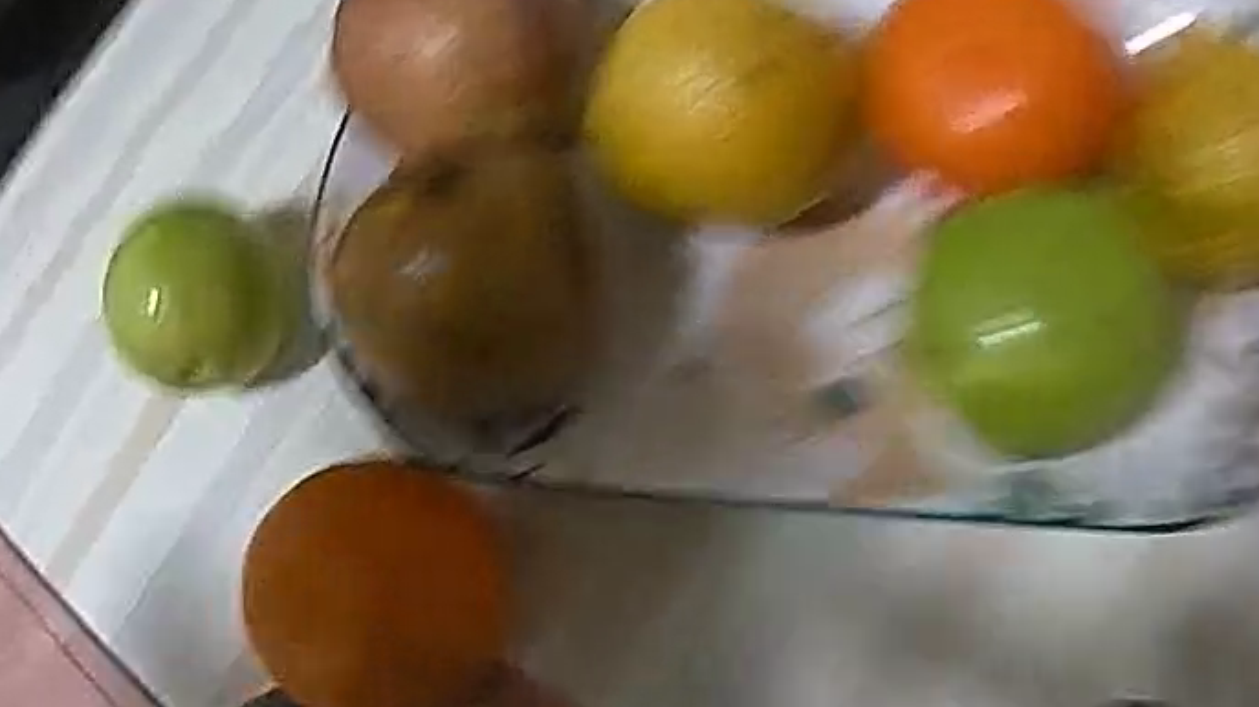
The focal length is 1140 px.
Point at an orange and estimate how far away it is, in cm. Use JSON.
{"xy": [378, 570], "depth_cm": 24.6}
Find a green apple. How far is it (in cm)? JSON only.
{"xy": [1050, 330], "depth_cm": 19.8}
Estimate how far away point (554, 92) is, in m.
0.259
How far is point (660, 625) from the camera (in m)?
0.268
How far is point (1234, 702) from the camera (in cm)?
21.0
